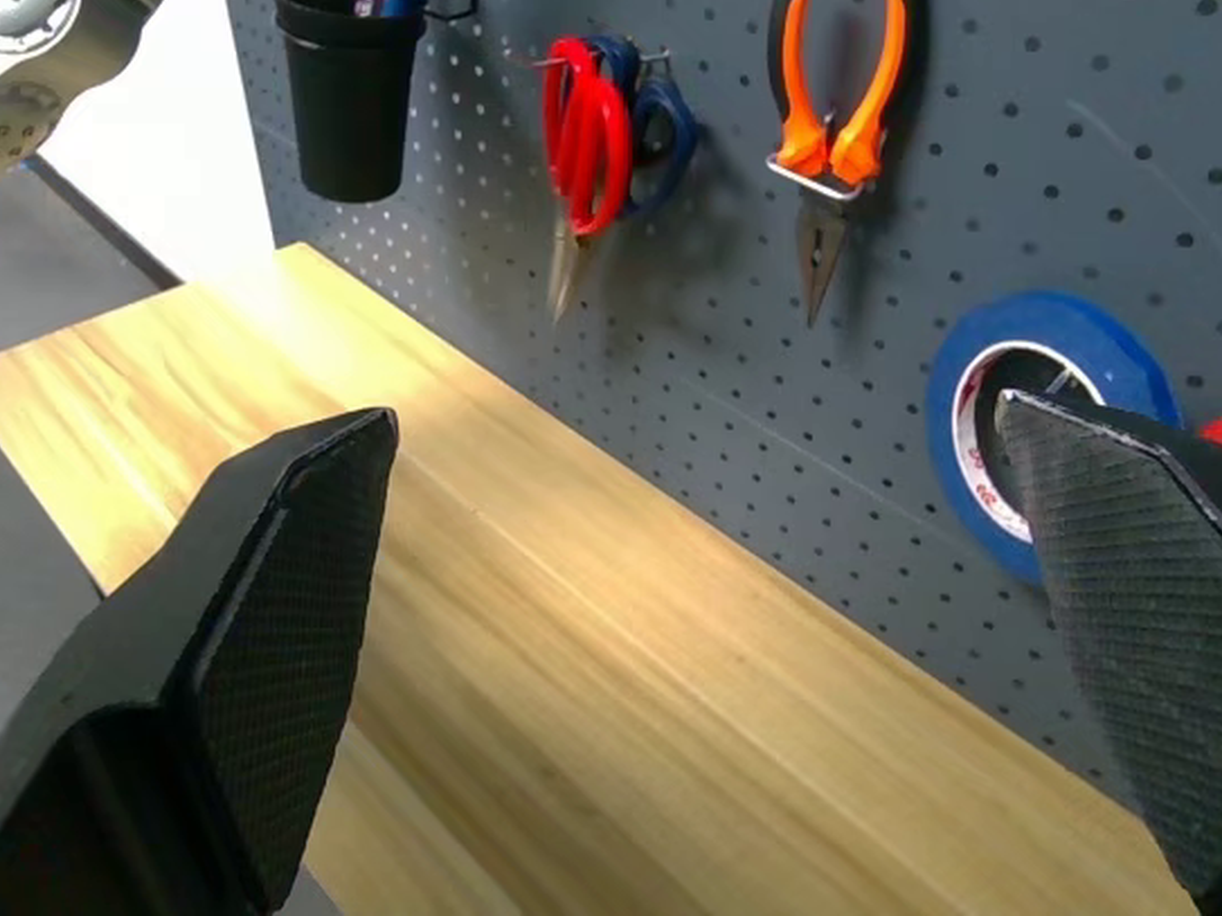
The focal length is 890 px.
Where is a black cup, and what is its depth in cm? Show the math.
Pixel: (345, 82)
Edge pixels: (291, 89), (409, 74)
Size in pixels = sqrt((409 - 291)**2 + (89 - 74)**2) = 119 px
Physical size ~ 6.6 cm
Depth = focal length * physical size / size in pixels = 890 * 6.6 / 119 = 49.4 cm
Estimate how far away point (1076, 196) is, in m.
0.33
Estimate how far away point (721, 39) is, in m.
0.41
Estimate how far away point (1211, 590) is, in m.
0.07
